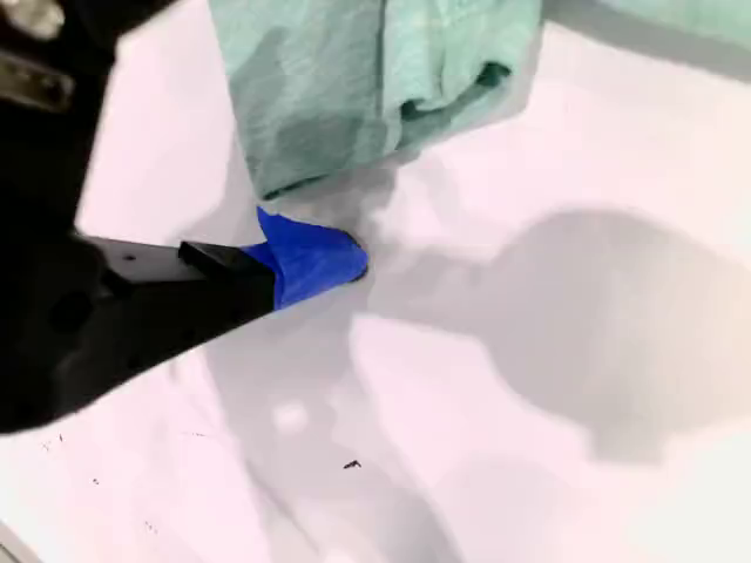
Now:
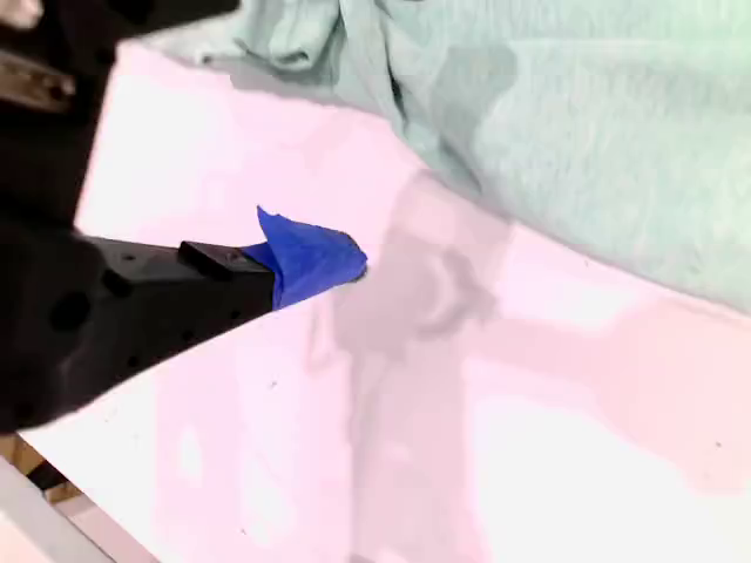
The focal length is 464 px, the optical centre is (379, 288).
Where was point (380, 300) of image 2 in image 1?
[647, 340]
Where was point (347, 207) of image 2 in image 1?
[612, 131]
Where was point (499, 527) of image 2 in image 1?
out of view
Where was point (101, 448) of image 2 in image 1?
[37, 470]
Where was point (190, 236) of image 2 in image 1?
[215, 156]
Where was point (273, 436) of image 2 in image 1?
[347, 525]
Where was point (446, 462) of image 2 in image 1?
out of view
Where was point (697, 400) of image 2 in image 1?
out of view
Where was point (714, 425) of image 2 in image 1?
out of view
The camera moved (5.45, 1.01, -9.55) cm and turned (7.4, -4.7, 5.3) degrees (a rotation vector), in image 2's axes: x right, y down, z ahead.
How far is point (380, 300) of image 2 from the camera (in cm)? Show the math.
Same point in image 1: (647, 340)
Lens distortion: small
Without the rotation = (647, 340) rotated by (-7.4, 4.7, -5.3) degrees = (714, 377)
Shift in x = 714 − 380 = 334 px
Pixels from centre = 714 − 379 = 335 px
Depth = (focal length × move right − pixels from centre × move ahead) ÷ shift = (464 × 5.45 − 335 × (-9.55)) ÷ 334 = (2528.8 − (-3199.25)) ÷ 334 = 5728.05 ÷ 334 = 17.1 cm
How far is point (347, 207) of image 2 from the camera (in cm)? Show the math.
Same point in image 1: (612, 131)
Lens distortion: small
Without the rotation = (612, 131) rotated by (-7.4, 4.7, -5.3) degrees = (639, 168)
Shift in x = 639 − 347 = 292 px
Pixels from centre = 639 − 379 = 260 px
Depth = (focal length × move right − pixels from centre × move ahead) ÷ shift = (464 × 5.45 − 260 × (-9.55)) ÷ 292 = (2528.8 − (-2483)) ÷ 292 = 5011.8 ÷ 292 = 17.2 cm
